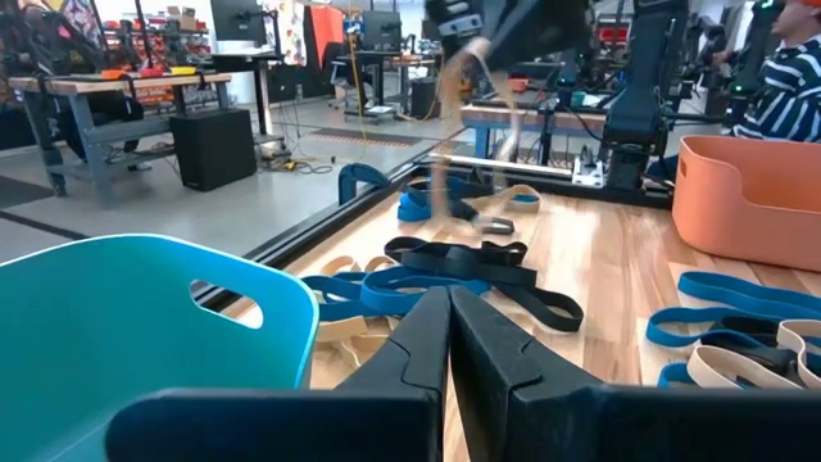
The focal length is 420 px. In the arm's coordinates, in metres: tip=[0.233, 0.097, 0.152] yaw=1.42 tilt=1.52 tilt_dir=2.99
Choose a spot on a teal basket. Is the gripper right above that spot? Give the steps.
Teal basket: pixel (109, 335)
Spot straight below the gripper: below the image
Gap right in the image ≈ -0.206 m
Gap up in the image ≈ 0.125 m
Image right, in the arm's axes = (cos(yaw), sin(yaw)) = (cos(1.42), sin(1.42)) = (0.150, 0.989)
Image up, in the arm's axes = (-sin(yaw), cos(yaw)) = (-0.989, 0.150)
Move = gap right × image right + gap up × image up = -0.206 × (0.150, 0.989) + 0.125 × (-0.989, 0.150) = (-0.155, -0.185) m
New position = tip + move = (0.233, 0.097) + (-0.155, -0.185) = (0.078, -0.088) m
Length of the move = √((-0.155)² + (-0.185)²) = 0.241 m
Lined up (within 0.02 m)? 0.241 ≥ 0.02, so no
